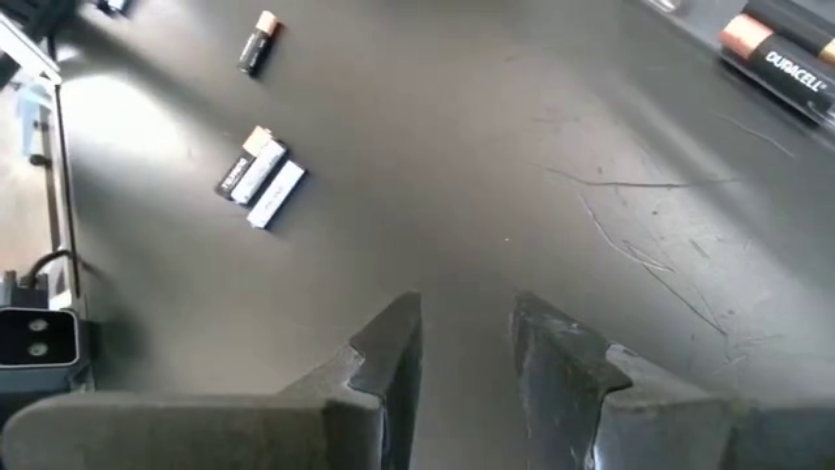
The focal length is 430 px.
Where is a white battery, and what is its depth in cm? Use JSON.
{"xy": [274, 150], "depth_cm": 24.3}
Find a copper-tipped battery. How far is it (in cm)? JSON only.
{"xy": [773, 58], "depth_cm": 14.1}
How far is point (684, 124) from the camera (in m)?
0.158
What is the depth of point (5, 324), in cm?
26.4
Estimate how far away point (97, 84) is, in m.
0.400
